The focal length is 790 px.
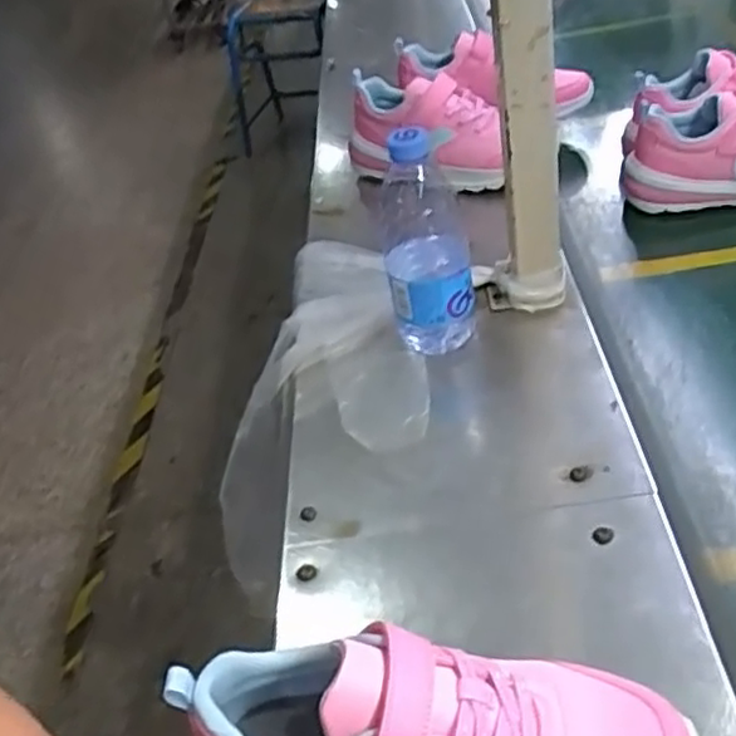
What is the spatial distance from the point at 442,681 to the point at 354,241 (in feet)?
1.882

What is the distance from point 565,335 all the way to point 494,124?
0.305 metres

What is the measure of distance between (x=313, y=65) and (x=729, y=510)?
223.8 cm

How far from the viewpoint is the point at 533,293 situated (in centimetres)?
72.3

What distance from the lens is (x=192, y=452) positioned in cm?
169.4

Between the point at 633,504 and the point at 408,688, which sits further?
the point at 633,504

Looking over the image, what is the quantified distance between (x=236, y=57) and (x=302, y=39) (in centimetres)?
20.7

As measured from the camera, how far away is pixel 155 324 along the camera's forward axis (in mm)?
2146

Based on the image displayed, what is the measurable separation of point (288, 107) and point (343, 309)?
7.304ft

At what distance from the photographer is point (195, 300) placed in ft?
7.224

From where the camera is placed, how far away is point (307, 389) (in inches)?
28.07

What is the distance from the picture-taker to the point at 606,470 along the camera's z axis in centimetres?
57.7

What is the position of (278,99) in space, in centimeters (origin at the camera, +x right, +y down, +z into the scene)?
(-31.1, -93.2, 273.5)

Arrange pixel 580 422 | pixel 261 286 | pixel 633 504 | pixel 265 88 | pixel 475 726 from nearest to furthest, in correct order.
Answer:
pixel 475 726 < pixel 633 504 < pixel 580 422 < pixel 261 286 < pixel 265 88

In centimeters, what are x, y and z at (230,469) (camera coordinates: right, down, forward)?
(-13.7, 10.1, 80.8)

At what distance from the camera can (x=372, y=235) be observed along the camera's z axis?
86.9 cm

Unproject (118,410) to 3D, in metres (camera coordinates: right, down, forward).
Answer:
(-0.592, 0.099, 1.925)

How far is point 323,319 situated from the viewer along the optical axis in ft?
2.465

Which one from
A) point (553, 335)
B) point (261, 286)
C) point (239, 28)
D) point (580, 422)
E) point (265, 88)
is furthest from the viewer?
point (265, 88)

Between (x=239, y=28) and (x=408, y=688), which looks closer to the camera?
(x=408, y=688)

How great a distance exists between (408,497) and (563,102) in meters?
0.645

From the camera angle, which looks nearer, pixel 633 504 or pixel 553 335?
pixel 633 504

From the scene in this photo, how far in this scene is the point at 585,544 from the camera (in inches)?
21.24
